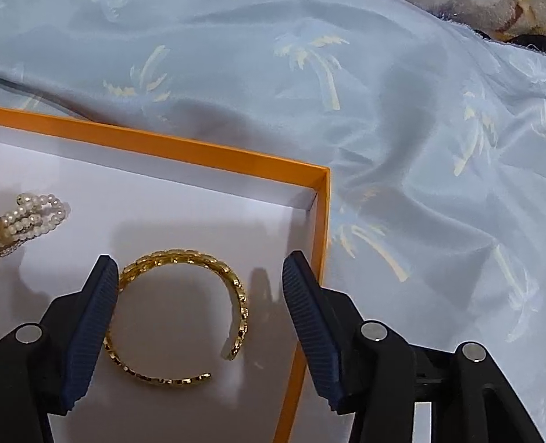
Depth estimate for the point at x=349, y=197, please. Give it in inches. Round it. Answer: 7 inches
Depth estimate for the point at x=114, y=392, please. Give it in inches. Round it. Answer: 5 inches
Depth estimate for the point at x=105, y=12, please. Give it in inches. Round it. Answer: 7 inches
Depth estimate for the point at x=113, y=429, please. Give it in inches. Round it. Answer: 4 inches
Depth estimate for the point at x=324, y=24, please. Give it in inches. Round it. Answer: 7 inches
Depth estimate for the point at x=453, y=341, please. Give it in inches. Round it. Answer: 5 inches
